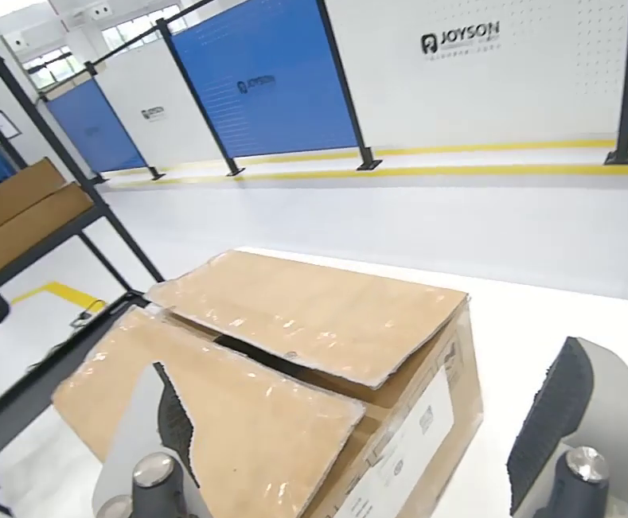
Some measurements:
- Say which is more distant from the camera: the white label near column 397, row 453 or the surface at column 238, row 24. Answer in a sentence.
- That would be the surface at column 238, row 24.
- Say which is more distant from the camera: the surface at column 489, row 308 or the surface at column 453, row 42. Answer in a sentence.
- That would be the surface at column 453, row 42.
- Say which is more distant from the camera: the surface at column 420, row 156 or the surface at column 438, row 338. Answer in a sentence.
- That would be the surface at column 420, row 156.
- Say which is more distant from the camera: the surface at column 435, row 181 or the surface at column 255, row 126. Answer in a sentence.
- That would be the surface at column 255, row 126.
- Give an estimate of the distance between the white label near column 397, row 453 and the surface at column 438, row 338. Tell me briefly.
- Somewhere around 0.08 m.
